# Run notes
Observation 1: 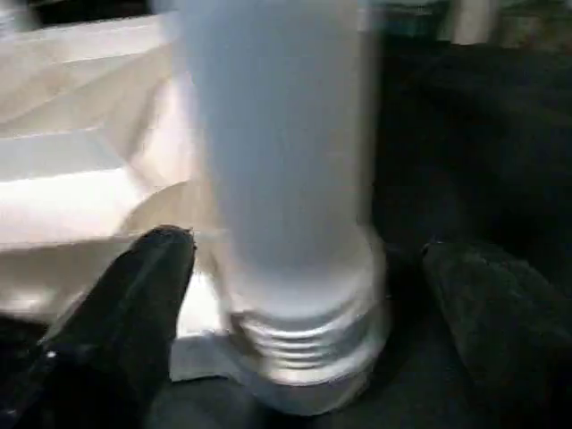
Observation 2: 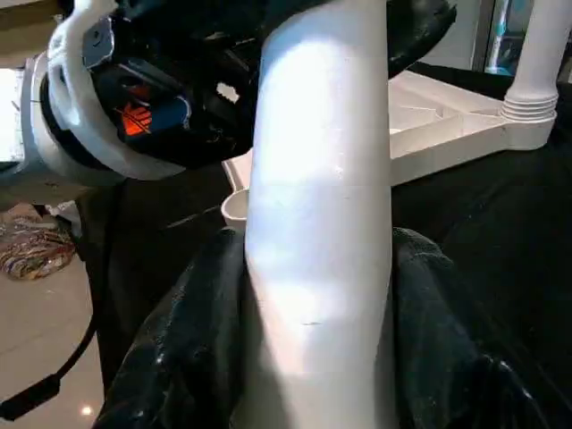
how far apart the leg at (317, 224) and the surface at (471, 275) ~236 millimeters
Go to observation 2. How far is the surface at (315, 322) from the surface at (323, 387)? ~14 millimeters
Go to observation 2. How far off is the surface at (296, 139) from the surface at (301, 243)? ~26 millimeters
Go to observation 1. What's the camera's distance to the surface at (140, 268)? ~72 millimeters
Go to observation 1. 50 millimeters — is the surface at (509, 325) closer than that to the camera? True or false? false
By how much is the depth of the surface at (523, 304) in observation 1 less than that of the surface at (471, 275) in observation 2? 200 millimeters
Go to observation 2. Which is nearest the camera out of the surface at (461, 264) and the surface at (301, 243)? the surface at (301, 243)
